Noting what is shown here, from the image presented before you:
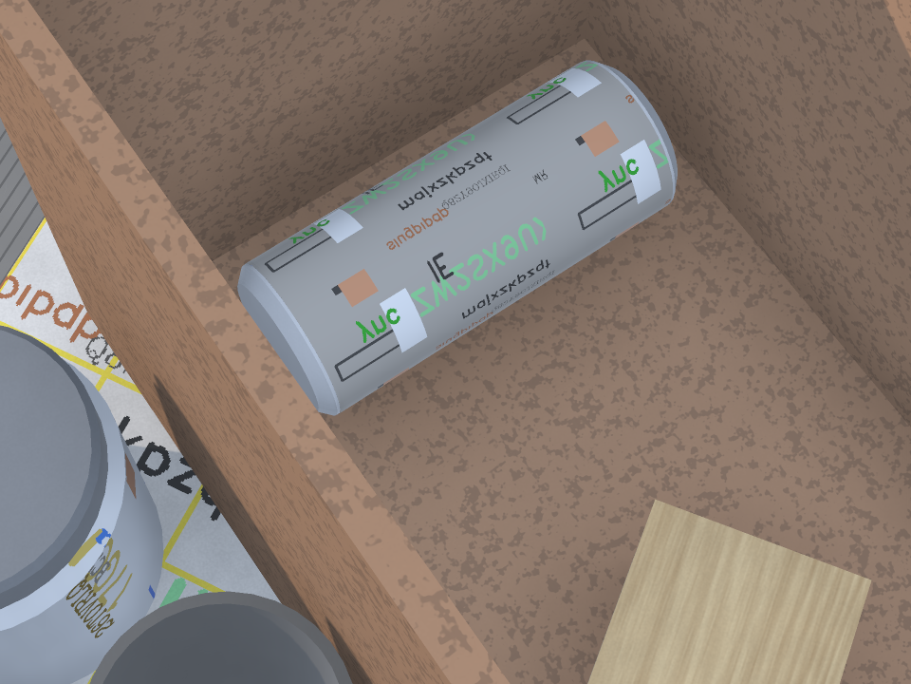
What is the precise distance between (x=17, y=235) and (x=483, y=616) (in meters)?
0.889

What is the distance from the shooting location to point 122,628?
0.508 metres

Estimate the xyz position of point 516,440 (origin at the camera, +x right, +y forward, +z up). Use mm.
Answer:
(19, 549, -31)

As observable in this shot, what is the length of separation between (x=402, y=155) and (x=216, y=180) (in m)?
0.080

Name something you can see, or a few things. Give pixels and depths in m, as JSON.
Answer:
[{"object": "can", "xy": [460, 234], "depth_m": 0.519}]

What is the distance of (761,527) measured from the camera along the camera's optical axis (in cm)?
53.9

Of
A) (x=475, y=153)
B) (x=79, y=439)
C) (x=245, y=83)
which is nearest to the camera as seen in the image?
(x=79, y=439)

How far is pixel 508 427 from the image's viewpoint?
55.0 centimetres

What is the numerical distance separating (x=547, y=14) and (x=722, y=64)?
73 mm

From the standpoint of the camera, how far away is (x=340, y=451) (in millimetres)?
317

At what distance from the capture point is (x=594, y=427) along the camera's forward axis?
0.551 metres

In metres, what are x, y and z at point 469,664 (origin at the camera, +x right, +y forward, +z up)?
(0.002, 0.302, -0.055)

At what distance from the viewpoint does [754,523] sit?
21.22 inches

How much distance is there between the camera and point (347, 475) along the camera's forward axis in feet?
1.035

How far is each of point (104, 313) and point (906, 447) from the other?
24.8cm

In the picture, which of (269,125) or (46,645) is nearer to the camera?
(46,645)

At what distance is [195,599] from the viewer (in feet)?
1.396

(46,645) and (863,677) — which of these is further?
(863,677)
